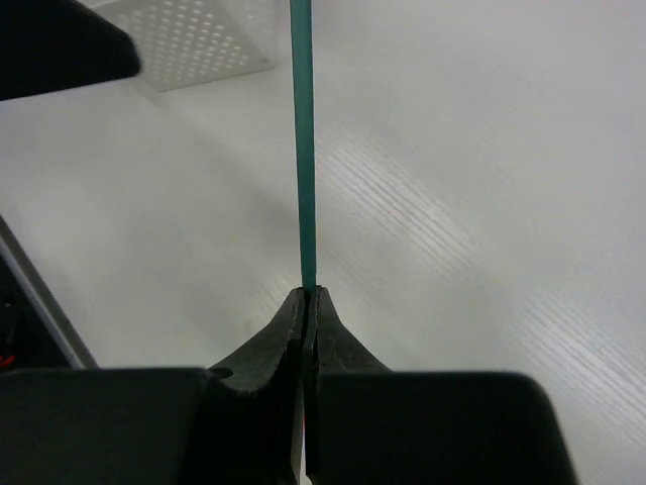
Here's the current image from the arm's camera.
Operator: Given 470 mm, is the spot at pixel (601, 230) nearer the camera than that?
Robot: Yes.
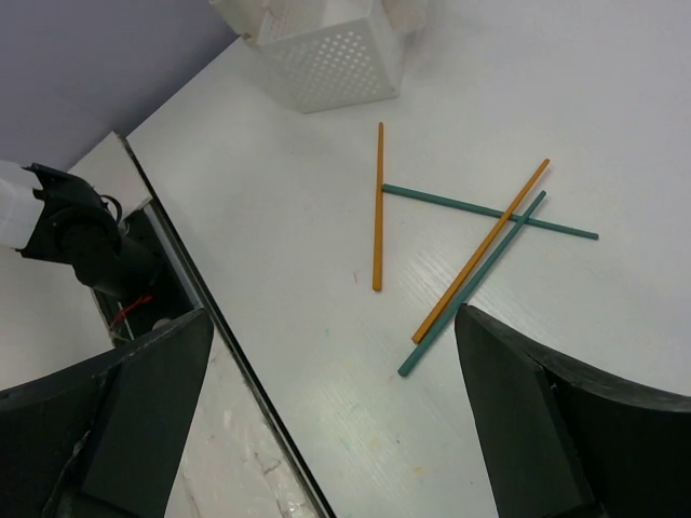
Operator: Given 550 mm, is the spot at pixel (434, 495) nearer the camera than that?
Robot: Yes.
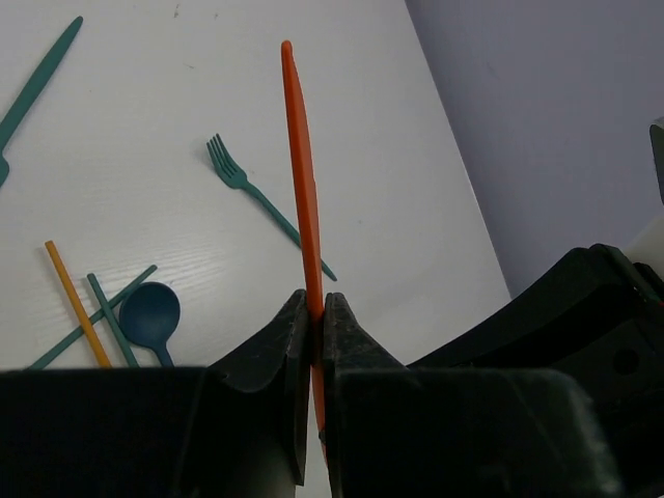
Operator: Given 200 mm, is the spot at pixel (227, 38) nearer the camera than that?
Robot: No.
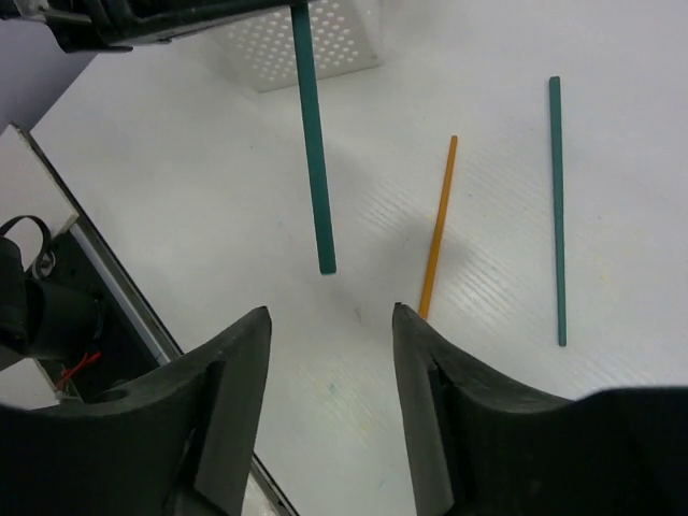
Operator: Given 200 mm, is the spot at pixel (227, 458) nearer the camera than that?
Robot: Yes.
